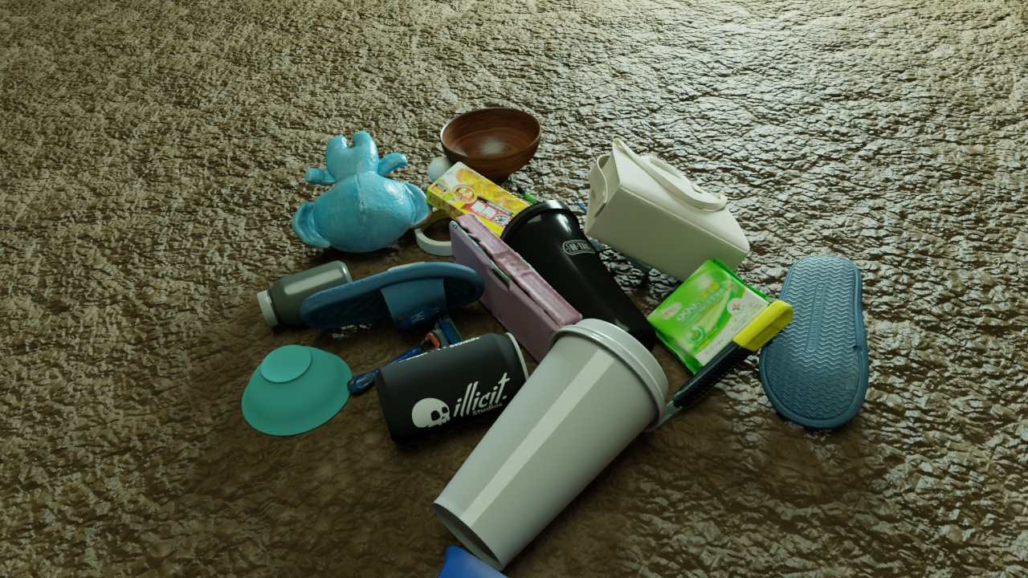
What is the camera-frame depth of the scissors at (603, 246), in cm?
91.4
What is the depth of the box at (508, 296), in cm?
83.9
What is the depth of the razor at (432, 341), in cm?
82.7
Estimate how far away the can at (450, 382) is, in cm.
75.0
